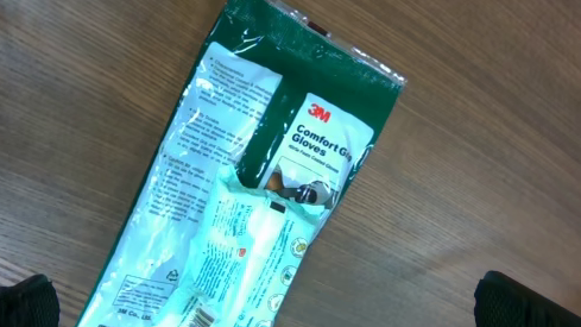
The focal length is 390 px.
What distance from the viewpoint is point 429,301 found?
1.092 ft

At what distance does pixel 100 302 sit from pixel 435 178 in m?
0.261

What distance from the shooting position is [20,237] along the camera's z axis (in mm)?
236

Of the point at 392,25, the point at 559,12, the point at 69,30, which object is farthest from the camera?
the point at 559,12

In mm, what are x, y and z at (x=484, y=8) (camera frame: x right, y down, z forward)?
(153, -123, 308)

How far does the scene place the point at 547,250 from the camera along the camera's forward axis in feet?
1.190

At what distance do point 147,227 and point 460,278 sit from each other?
263 millimetres

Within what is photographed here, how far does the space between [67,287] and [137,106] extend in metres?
0.127

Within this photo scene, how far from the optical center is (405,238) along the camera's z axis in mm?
317

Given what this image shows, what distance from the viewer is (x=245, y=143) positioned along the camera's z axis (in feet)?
0.834

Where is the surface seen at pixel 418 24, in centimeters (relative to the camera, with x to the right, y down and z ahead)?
(9.7, -10.5, 29.4)

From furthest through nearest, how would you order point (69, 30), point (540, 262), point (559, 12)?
point (540, 262) → point (559, 12) → point (69, 30)

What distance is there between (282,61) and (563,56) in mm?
256

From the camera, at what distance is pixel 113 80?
0.238 metres

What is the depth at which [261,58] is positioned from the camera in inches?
9.79

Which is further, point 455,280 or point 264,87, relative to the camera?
point 455,280

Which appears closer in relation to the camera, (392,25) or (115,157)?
(115,157)

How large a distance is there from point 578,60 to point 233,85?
1.004 ft

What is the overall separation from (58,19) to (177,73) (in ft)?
0.247

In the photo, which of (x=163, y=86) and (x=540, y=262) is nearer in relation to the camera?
(x=163, y=86)

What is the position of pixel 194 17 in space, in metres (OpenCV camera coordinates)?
(-0.063, -0.095, 0.247)

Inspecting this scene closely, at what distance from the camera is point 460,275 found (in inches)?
13.31

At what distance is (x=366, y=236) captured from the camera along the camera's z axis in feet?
1.003
